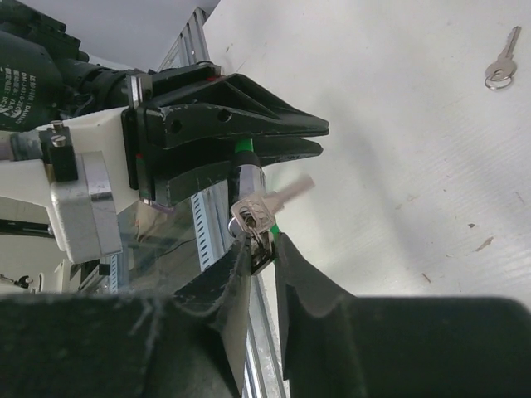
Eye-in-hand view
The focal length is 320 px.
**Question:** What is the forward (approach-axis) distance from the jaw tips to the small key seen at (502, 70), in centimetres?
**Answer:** about 15.9 cm

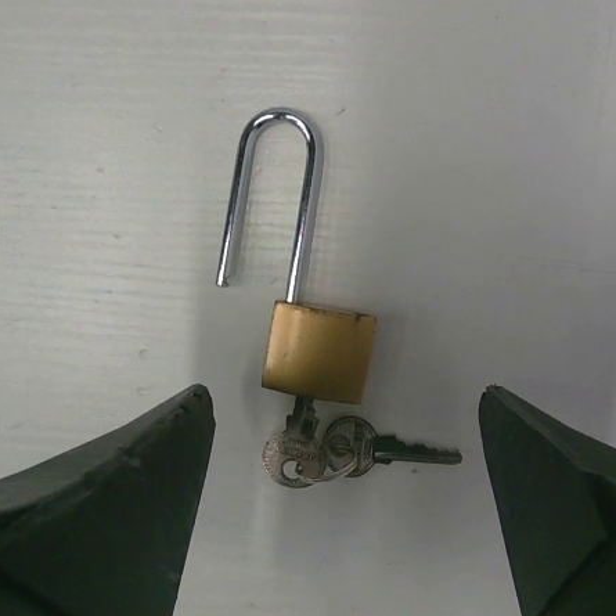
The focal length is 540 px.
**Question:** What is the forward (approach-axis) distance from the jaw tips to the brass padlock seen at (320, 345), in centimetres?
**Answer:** about 1.4 cm

